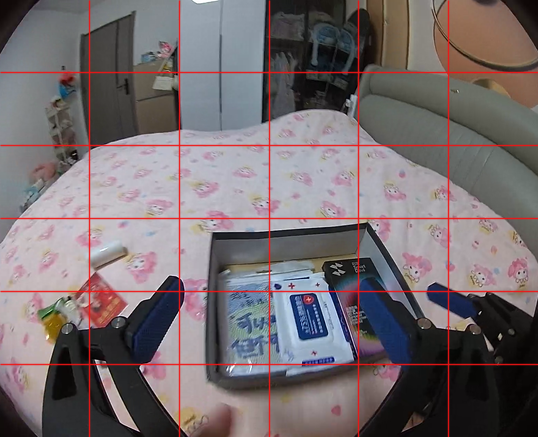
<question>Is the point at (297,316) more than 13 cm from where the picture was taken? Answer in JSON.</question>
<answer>{"result": true}</answer>
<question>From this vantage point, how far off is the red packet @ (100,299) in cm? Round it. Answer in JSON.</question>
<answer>{"result_cm": 30}</answer>
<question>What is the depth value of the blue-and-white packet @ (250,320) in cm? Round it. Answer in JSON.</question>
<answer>{"result_cm": 29}</answer>
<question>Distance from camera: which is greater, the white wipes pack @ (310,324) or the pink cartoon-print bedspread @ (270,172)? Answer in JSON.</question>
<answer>{"result": "pink cartoon-print bedspread"}</answer>
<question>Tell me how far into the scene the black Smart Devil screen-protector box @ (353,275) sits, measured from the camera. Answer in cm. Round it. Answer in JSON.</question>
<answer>{"result_cm": 34}</answer>
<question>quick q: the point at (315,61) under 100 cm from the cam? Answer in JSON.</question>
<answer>{"result": false}</answer>
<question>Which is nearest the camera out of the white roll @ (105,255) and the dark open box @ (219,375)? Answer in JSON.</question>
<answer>{"result": "dark open box"}</answer>
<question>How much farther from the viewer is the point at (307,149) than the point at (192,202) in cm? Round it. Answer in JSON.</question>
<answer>{"result_cm": 32}</answer>
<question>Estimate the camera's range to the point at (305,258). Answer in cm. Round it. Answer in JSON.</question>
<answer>{"result_cm": 41}</answer>
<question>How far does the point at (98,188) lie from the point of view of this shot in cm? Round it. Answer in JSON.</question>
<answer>{"result_cm": 62}</answer>
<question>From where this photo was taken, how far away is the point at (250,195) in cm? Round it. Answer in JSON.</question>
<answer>{"result_cm": 62}</answer>
